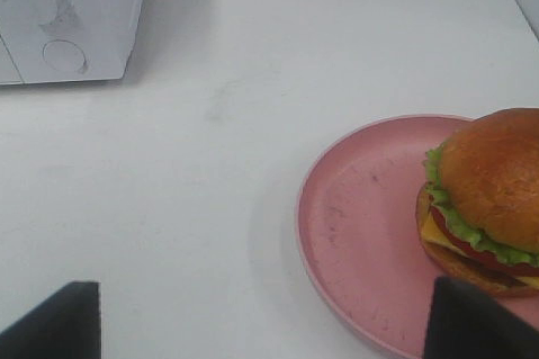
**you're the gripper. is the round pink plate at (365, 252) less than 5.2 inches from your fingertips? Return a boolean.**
False

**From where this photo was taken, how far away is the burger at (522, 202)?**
Roughly 12.0 inches.

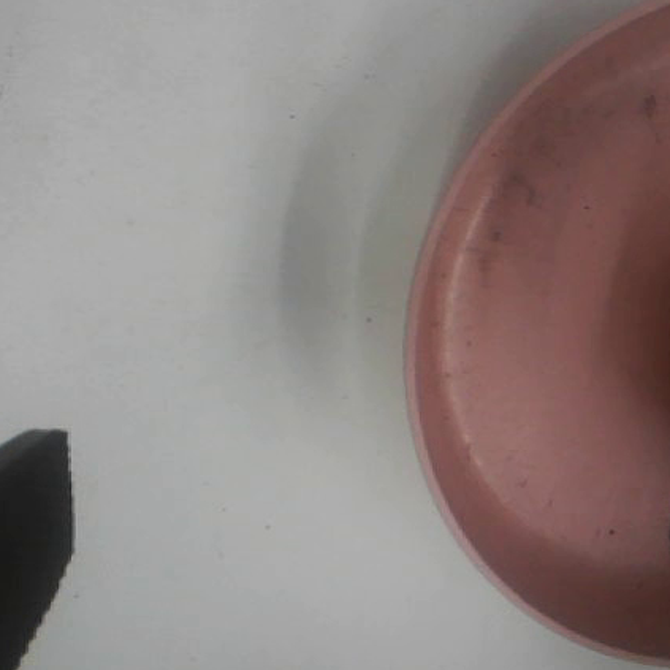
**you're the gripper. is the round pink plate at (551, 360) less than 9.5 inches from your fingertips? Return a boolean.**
True

